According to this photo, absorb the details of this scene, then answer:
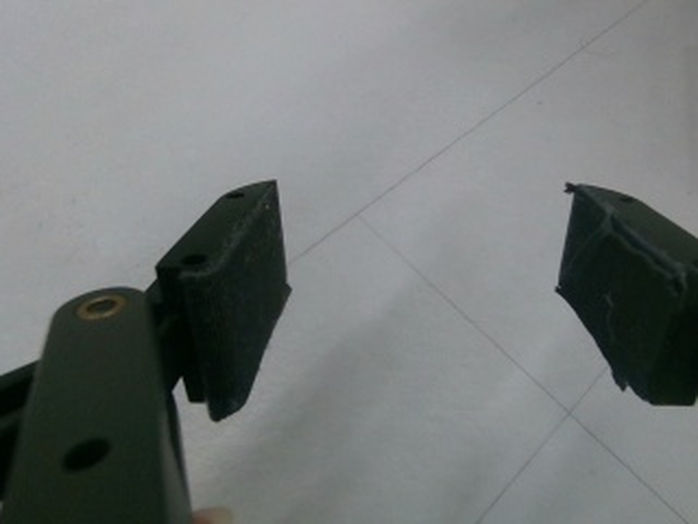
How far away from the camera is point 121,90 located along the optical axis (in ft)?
0.65

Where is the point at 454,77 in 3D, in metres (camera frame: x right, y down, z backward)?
(0.045, -0.078, -0.198)

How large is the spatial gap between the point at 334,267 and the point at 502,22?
0.486 ft

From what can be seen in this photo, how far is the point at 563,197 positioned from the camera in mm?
166

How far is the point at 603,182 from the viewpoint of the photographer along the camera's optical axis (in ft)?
0.56

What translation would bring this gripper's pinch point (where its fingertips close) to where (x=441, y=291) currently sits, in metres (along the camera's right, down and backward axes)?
(0.015, 0.014, -0.044)

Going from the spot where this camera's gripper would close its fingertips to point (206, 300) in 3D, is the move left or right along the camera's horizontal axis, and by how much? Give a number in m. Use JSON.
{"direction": "left", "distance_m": 0.038}

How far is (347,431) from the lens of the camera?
0.13 meters

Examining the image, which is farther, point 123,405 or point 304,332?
point 304,332

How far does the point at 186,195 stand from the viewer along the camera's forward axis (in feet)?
0.57

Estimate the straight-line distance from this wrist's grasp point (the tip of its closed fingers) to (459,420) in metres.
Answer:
0.06

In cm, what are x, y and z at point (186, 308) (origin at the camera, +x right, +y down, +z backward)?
(-2.6, 0.8, -8.0)

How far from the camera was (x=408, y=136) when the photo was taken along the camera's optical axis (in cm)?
18.3

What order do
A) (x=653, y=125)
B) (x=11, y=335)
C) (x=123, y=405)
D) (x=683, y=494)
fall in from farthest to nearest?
(x=653, y=125) > (x=11, y=335) > (x=683, y=494) > (x=123, y=405)

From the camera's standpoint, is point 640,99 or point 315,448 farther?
point 640,99

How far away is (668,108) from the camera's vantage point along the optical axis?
186 mm

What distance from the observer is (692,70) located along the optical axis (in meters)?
0.20

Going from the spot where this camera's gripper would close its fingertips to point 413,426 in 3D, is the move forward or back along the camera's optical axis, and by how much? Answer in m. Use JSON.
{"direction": "forward", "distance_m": 0.025}

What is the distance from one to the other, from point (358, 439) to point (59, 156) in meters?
0.15

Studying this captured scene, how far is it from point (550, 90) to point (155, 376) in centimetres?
19.0

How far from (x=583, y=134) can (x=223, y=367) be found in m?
0.17

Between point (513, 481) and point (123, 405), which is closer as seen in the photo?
point (123, 405)

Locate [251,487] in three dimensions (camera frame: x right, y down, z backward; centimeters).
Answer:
(-2.5, 5.9, -12.6)

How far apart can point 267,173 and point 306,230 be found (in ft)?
0.10

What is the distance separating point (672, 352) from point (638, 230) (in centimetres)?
2.3

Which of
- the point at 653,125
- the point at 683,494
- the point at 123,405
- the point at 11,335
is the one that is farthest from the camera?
the point at 653,125

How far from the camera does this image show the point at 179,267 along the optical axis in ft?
0.26
